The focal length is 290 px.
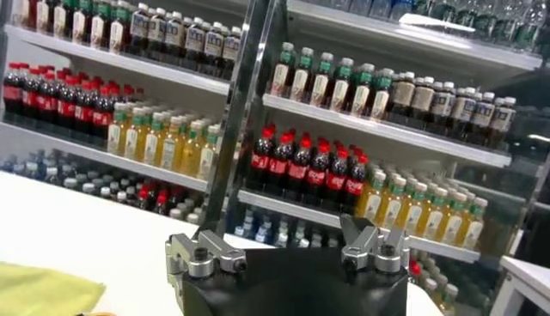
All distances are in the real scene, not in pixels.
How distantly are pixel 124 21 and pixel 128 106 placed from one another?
0.30 m

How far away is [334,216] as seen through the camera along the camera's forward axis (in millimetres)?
1007

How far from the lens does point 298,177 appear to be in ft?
3.39

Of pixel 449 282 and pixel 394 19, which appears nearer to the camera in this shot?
pixel 394 19

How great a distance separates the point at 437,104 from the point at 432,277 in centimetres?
66.0

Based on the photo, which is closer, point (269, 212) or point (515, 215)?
point (515, 215)

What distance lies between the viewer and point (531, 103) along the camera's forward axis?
97.0 centimetres

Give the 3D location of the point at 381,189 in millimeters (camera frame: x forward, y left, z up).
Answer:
(1031, -377, -101)

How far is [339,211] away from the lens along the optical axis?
1.04 meters

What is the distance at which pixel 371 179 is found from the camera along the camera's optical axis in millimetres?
1038

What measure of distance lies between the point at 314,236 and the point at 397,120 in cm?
55.2

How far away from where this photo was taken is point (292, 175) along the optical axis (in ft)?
3.40

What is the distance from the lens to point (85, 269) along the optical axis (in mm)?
352

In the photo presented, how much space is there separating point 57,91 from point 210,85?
0.59m

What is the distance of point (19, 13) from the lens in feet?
3.46

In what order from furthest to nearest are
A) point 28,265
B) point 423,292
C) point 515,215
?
point 515,215
point 423,292
point 28,265

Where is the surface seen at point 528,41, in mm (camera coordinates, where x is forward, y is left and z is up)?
(958, -849, 405)

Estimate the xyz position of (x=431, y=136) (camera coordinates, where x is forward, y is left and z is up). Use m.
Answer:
(0.980, -0.531, 0.088)

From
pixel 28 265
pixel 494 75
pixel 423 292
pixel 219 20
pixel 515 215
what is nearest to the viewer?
pixel 28 265

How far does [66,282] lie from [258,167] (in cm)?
75.4

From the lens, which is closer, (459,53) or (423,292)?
(423,292)

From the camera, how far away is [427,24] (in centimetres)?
97.9

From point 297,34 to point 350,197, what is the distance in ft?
2.25
